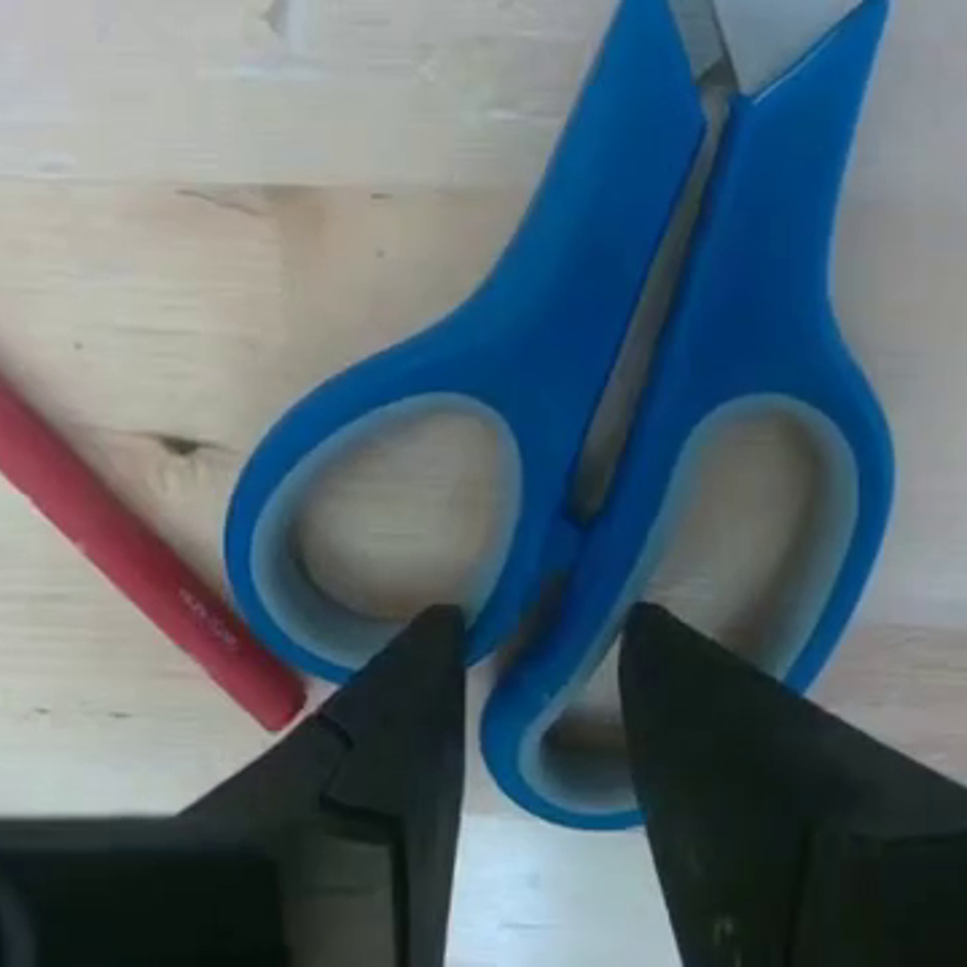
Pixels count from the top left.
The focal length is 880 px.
What's the horizontal offset of the scissors at (x=535, y=355) from the tool tip in this view?

Left: 0.2 cm

vertical offset, wrist-cam image, gripper line to the scissors at (x=535, y=355)

Up: 3.6 cm

